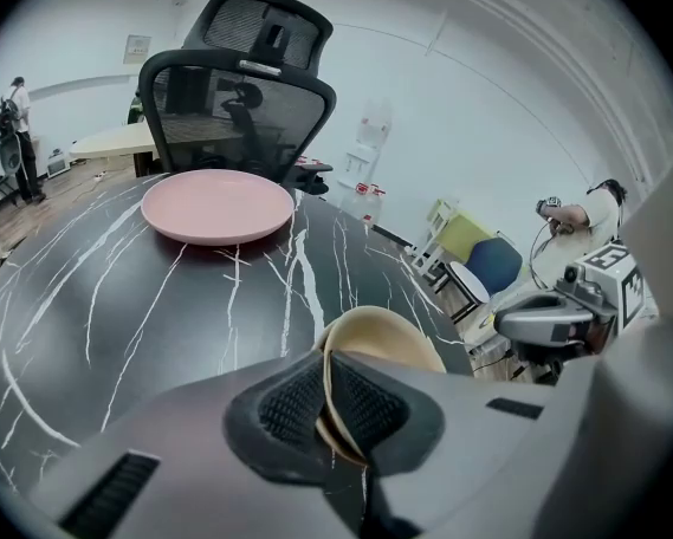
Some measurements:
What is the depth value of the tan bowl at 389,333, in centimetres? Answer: Close to 15.2 cm.
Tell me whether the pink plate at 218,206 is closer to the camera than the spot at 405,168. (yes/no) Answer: Yes.
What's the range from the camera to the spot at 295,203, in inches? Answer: That's 14.8 in.
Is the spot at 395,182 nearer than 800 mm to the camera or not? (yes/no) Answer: No.
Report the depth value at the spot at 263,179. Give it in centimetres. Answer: Its depth is about 33.2 cm.
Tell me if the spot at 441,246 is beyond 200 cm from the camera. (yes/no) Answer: No.
